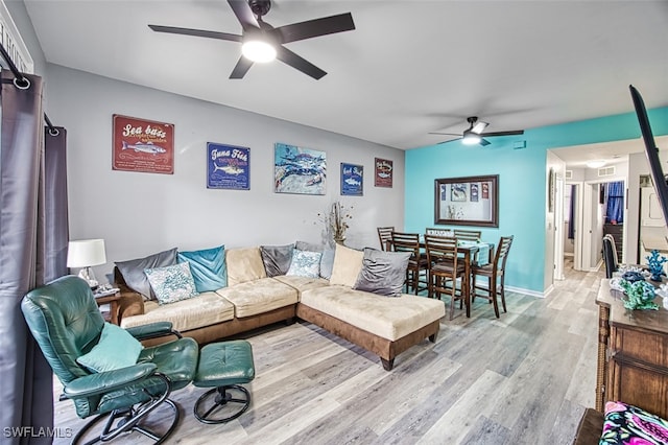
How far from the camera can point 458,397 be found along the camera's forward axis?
2203 millimetres

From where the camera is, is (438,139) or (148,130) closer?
(148,130)

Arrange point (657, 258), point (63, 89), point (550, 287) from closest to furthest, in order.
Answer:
point (657, 258) → point (63, 89) → point (550, 287)

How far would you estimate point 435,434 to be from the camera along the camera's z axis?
185 centimetres

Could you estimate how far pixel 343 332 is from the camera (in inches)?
114

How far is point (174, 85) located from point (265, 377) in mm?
3181

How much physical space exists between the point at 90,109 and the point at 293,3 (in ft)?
8.13

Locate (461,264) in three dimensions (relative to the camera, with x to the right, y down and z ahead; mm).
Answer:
(1809, 598, 4117)

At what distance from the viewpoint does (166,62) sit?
2742mm

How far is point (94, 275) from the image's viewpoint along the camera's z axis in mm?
3051

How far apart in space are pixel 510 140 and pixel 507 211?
1206 mm

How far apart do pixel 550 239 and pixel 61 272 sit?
6.47 m

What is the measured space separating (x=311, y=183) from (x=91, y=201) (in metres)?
2.87

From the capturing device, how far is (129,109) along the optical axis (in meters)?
3.21

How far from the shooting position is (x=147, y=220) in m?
3.35

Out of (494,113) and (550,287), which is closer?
(494,113)

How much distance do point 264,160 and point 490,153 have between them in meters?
3.94

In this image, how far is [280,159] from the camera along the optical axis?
14.7ft

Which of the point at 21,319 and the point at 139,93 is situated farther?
the point at 139,93

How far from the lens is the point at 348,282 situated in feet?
11.6

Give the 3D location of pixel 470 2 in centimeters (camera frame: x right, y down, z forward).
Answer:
(90, -145, 192)

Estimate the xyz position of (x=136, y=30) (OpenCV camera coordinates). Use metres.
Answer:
(-1.55, -1.50, 2.28)

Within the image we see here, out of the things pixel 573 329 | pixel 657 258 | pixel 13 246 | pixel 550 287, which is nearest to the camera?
pixel 13 246
